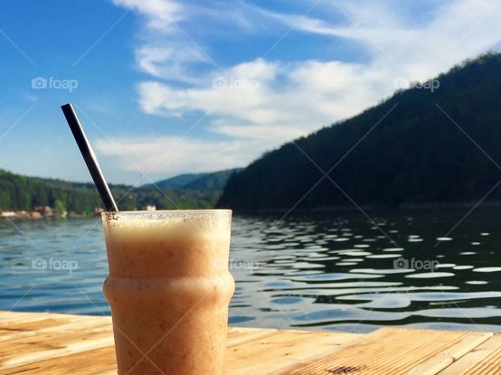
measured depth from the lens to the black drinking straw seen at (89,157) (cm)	59
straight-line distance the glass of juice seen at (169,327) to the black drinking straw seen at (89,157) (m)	0.13
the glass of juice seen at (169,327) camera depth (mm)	553
